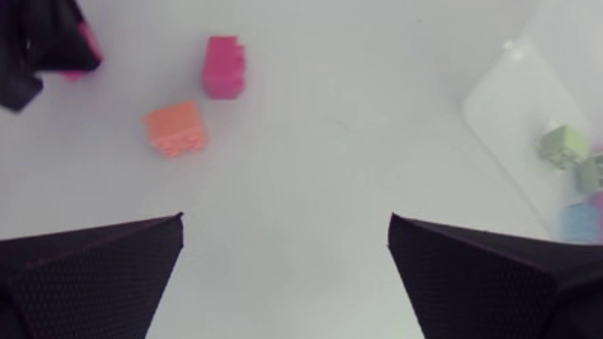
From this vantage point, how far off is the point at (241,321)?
Approximately 0.201 m.
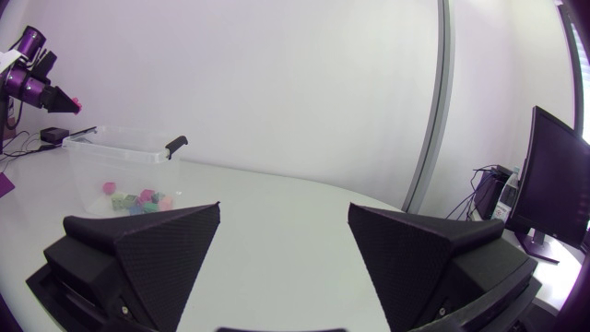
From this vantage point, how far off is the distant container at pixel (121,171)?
Approximately 0.301 m.
